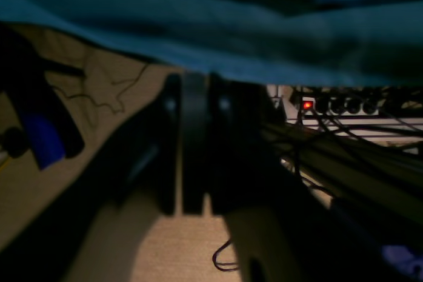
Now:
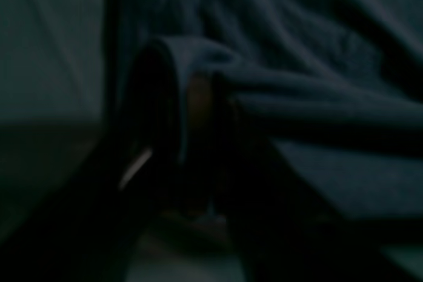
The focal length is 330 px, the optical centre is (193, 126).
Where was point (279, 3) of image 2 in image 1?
out of view
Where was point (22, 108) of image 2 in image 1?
out of view
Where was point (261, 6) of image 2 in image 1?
out of view
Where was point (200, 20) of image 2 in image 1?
out of view
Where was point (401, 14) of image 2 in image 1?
out of view
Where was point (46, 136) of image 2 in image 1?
out of view
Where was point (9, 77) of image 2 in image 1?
out of view
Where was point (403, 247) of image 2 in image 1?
out of view
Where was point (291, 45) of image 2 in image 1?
out of view
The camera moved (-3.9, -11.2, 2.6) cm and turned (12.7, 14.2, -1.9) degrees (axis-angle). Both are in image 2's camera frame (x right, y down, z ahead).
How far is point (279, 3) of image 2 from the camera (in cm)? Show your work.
Match in image 1: out of view, so can't triangulate
Depth ≈ 18.2 cm
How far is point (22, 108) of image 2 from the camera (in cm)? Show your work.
Match in image 1: out of view, so can't triangulate
Depth ≈ 15.7 cm
